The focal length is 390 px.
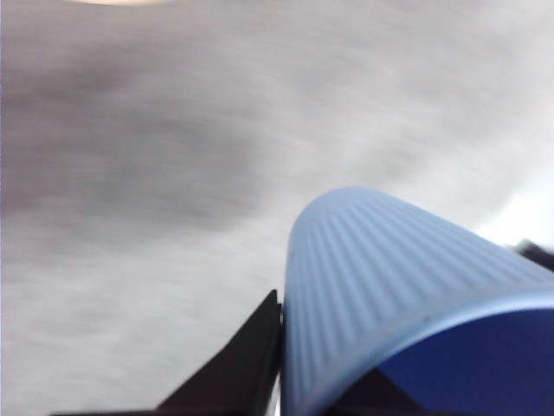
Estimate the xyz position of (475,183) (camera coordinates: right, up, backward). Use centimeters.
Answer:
(17.4, 2.2, -36.7)

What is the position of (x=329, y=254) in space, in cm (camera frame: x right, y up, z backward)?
(1.1, -1.3, -10.9)

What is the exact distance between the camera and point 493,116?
0.363 m

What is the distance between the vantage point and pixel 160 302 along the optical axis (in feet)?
0.679

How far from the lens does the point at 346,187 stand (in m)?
0.268

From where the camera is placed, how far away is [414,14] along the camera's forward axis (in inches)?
10.90

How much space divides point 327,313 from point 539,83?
16.94 inches

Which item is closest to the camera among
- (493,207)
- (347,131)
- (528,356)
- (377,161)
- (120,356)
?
(528,356)

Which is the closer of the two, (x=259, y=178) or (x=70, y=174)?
(x=70, y=174)

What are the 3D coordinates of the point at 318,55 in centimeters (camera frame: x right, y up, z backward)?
(1.8, 9.1, -23.7)

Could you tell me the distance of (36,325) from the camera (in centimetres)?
17.5

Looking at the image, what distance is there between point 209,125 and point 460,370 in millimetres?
156

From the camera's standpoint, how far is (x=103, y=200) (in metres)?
0.181

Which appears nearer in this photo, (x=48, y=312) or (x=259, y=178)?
(x=48, y=312)

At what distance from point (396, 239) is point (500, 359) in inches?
2.45

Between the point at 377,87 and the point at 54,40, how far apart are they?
19.2 cm

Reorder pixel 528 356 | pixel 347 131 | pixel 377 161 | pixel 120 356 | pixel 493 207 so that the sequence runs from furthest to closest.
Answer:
pixel 493 207, pixel 377 161, pixel 347 131, pixel 120 356, pixel 528 356

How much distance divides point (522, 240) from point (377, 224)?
0.376 meters

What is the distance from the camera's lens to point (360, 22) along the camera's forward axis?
250 mm

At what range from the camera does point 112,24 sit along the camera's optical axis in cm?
17.0

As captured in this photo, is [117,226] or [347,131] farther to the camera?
[347,131]

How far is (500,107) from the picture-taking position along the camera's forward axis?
36.7cm

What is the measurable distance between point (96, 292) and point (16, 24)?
0.117 metres
